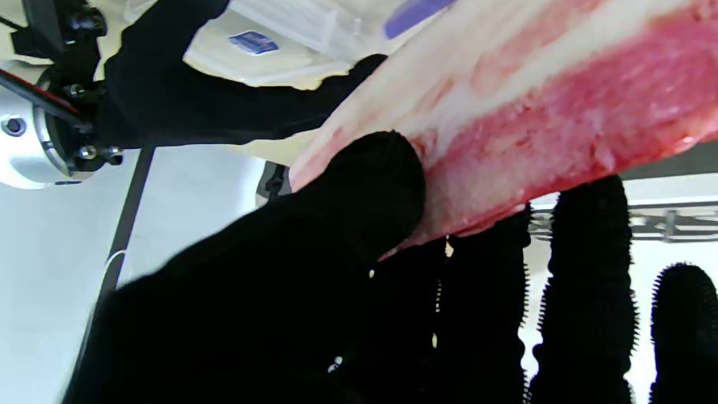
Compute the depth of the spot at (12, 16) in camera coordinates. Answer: 20.2 inches
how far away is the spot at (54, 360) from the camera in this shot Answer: 41.4 inches
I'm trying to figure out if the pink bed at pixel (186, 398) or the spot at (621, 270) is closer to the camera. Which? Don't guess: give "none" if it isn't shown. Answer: none
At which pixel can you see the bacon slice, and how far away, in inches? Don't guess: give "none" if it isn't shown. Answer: (624, 58), 3.0 inches
